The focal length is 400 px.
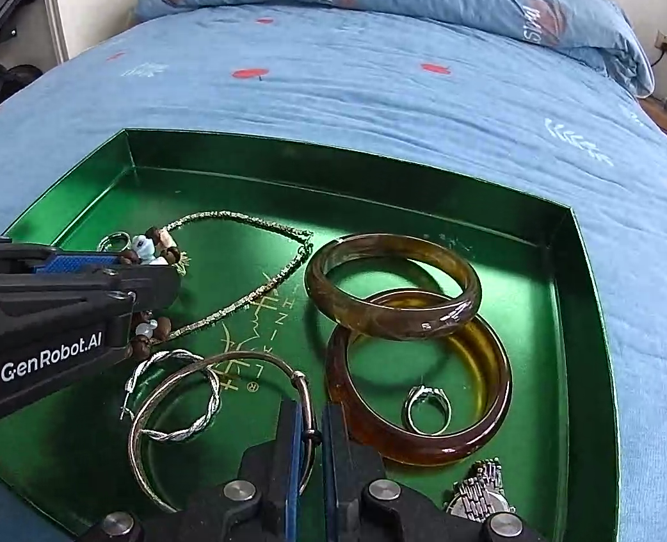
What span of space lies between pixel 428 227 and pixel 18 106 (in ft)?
2.191

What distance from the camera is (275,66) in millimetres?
448

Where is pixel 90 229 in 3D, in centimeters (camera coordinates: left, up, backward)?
(15.2, 3.0, -21.4)

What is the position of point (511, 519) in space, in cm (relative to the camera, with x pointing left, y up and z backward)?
(-3.6, -4.7, -6.0)

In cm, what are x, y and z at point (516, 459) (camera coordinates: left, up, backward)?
(-7.4, -7.2, -13.2)

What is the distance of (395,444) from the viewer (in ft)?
0.404

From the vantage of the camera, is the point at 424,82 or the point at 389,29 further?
the point at 389,29

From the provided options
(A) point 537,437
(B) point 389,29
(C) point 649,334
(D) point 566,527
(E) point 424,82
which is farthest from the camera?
(B) point 389,29

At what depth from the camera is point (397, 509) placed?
0.066 metres

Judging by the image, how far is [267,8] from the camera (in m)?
0.879

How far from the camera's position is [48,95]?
1.514 ft

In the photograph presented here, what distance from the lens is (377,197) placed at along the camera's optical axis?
0.231 m

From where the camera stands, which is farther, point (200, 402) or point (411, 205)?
point (411, 205)

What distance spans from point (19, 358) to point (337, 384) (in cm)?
10.4

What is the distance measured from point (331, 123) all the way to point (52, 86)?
0.557m

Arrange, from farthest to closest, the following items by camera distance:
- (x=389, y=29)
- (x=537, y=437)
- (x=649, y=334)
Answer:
(x=389, y=29) > (x=649, y=334) > (x=537, y=437)

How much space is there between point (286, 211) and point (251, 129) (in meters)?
0.125

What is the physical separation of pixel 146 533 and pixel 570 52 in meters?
1.212

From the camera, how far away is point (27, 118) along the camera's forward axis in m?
0.399

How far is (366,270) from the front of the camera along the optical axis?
195 millimetres

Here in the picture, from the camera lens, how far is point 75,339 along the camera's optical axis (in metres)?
0.075

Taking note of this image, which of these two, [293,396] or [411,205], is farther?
[411,205]

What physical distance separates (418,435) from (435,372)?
0.038 meters
